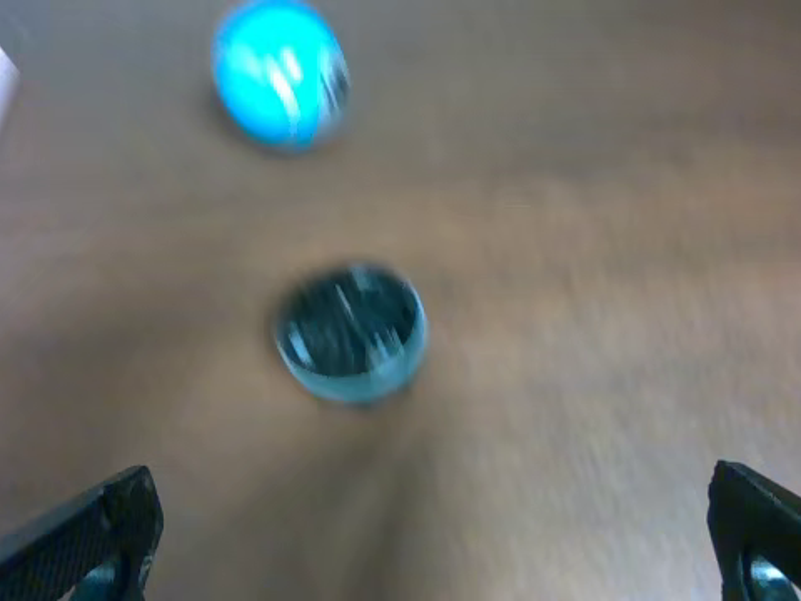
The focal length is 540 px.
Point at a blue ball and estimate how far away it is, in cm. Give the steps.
Location: (281, 75)
Edges: (224, 102), (339, 45)
Size in the image = √((339 - 224)² + (102 - 45)²) = 128 px
Real size ≈ 5.7 cm
Depth = focal length · real size / size in the image = 540 · 5.7 / 128 = 24.0 cm
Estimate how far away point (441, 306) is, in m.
0.22
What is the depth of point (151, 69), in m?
0.31
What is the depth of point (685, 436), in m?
0.19
